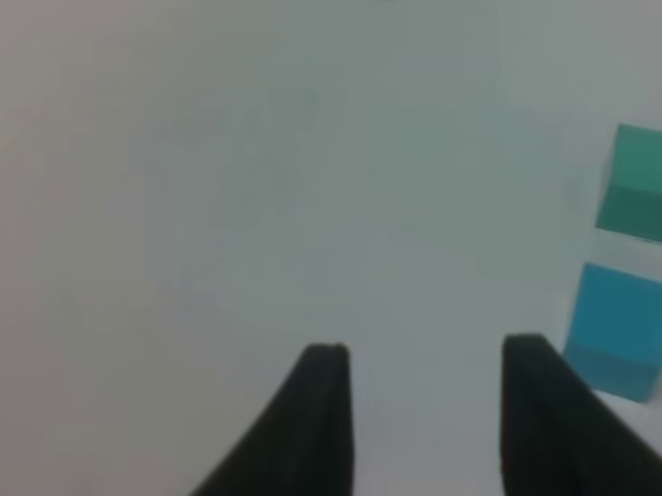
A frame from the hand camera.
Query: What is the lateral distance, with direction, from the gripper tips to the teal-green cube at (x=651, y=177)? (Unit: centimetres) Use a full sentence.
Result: Relative to the jaws, the side-to-side position of the teal-green cube at (x=651, y=177) is 12.7 cm right.
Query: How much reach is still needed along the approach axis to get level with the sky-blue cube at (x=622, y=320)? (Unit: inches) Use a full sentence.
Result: The approach depth from the fingertips to the sky-blue cube at (x=622, y=320) is about 7.4 in.
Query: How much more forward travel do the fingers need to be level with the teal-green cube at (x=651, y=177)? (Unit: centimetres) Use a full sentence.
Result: The approach-axis offset between the TCP and the teal-green cube at (x=651, y=177) is 25.3 cm.
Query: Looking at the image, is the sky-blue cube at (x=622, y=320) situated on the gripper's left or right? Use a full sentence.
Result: The lateral correction needed for the sky-blue cube at (x=622, y=320) is to the right.
